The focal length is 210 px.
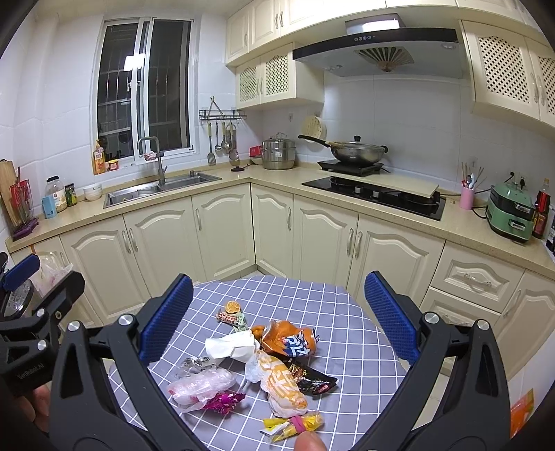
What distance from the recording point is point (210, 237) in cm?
134.5

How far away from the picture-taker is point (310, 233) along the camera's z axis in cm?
115.4

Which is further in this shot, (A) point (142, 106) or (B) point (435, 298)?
(A) point (142, 106)

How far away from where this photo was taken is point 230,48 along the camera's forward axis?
4.771ft

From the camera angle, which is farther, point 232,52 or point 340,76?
point 232,52

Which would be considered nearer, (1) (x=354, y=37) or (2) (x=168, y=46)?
(1) (x=354, y=37)

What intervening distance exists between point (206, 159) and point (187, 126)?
1.142 ft

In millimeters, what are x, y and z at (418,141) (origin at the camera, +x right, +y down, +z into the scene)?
(841, -440, 1046)

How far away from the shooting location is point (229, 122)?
1800 mm

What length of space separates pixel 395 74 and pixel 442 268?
1152 millimetres

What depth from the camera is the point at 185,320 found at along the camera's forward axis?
41.0 centimetres

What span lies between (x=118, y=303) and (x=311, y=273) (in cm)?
124.5

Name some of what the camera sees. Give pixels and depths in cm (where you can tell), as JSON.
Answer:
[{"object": "yellow wrapper", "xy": [295, 423]}, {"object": "clear plastic bag", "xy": [201, 383]}, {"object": "shiny pink wrapper", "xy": [225, 404]}, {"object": "dark wrapper", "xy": [312, 380], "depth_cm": 27.0}, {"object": "round table", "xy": [347, 305], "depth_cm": 45.0}, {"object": "crumpled white tissue", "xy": [231, 348], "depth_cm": 29.8}]

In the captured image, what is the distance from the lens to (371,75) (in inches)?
43.81

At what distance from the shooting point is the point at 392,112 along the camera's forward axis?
3.638 feet

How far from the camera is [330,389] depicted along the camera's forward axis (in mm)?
250

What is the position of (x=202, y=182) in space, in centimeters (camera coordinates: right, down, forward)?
(-49.9, -20.6, 132.6)

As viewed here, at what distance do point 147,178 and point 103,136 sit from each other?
21.94 inches
